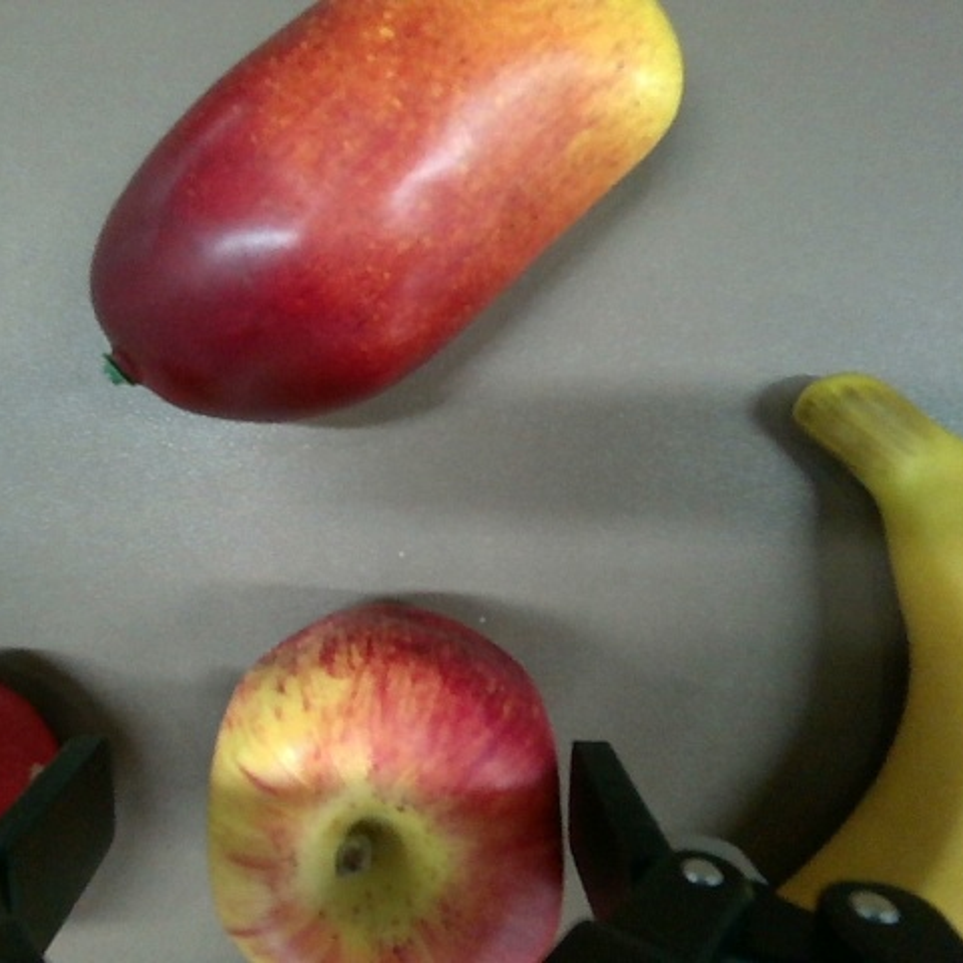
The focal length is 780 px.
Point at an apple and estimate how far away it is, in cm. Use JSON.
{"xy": [386, 811], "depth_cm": 13.0}
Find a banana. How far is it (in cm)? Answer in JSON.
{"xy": [933, 831], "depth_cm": 15.5}
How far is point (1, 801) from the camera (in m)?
0.16
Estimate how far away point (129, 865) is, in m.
0.20
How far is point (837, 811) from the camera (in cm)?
18.5
